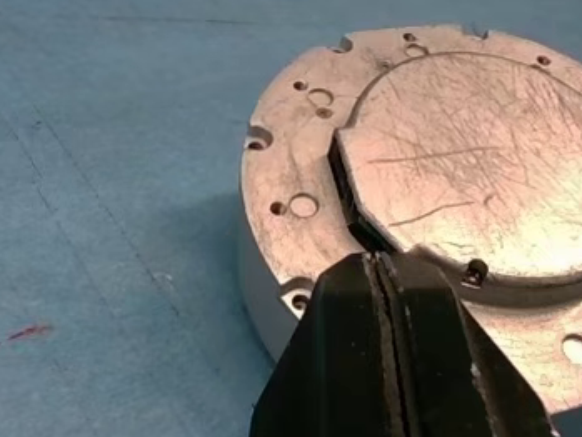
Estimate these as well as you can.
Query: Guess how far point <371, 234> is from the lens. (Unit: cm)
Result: 11.4cm
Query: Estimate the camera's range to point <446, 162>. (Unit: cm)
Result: 12.3cm
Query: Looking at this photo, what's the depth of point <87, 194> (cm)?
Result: 14.3cm
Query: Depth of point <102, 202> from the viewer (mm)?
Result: 142mm
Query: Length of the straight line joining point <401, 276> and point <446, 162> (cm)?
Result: 4.2cm
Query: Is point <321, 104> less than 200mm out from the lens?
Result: yes
